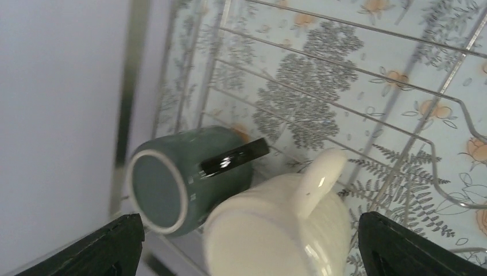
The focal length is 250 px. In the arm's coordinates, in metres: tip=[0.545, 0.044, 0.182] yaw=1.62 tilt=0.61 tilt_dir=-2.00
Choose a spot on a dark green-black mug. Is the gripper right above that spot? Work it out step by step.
Dark green-black mug: pixel (190, 171)
Where the gripper would land: (309, 175)
Gap right in the picture ~ -0.087 m
Gap up in the picture ~ -0.006 m
Picture right, in the arm's axes = (cos(yaw), sin(yaw)) = (cos(1.62), sin(1.62)) = (-0.049, 0.999)
Picture up, in the arm's axes = (-sin(yaw), cos(yaw)) = (-0.999, -0.049)
Move = gap right * picture right + gap up * picture up = -0.087 * (-0.049, 0.999) + (-0.006) * (-0.999, -0.049) = (0.010, -0.087) m
Goal = tip + move = (0.545, 0.044) + (0.010, -0.087) = (0.555, -0.043) m
Distance to move = sqrt(0.010**2 + (-0.087)**2) = 0.088 m
Lined up (within 0.02 m)? 0.088 >= 0.02, so no
